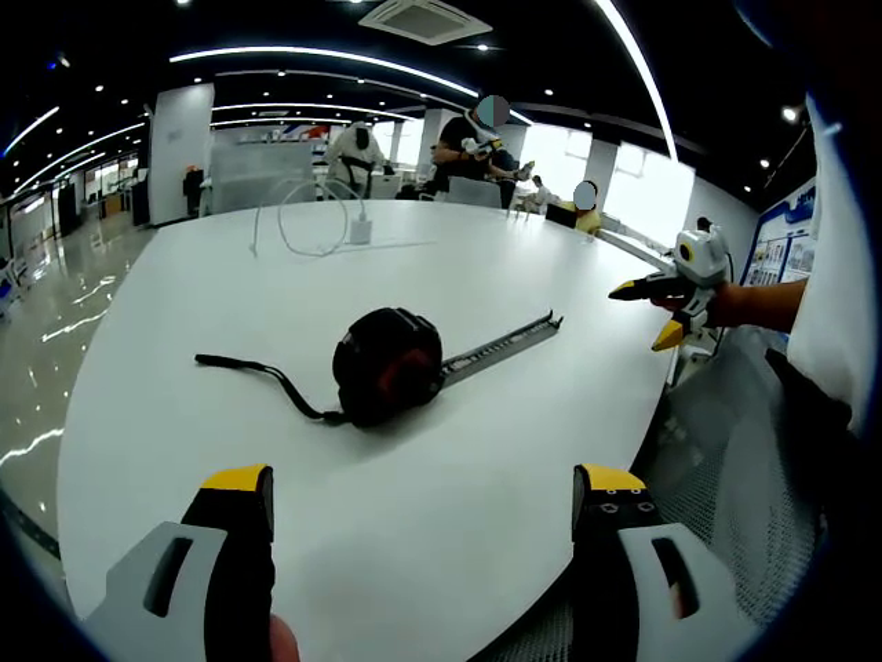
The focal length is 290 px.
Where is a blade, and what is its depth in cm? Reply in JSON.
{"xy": [498, 350], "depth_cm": 32.8}
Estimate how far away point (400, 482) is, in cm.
19.1
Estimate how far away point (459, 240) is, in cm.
76.8
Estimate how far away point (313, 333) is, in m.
0.32
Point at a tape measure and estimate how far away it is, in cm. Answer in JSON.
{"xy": [390, 368], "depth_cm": 19.6}
